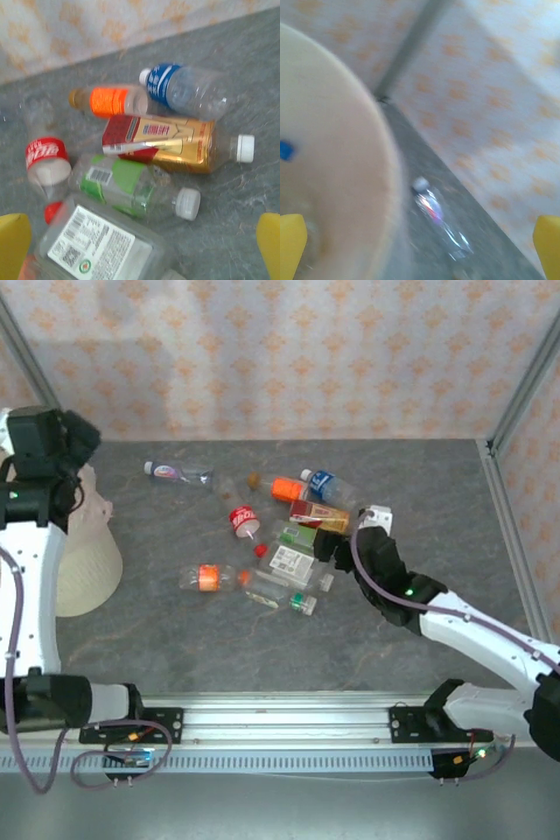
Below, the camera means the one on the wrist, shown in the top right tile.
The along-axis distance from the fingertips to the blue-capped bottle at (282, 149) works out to 197 millimetres.
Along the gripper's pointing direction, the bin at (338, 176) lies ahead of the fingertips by 146 millimetres.
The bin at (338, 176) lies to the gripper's left.
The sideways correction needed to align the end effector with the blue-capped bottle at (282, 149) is 184 millimetres to the left.
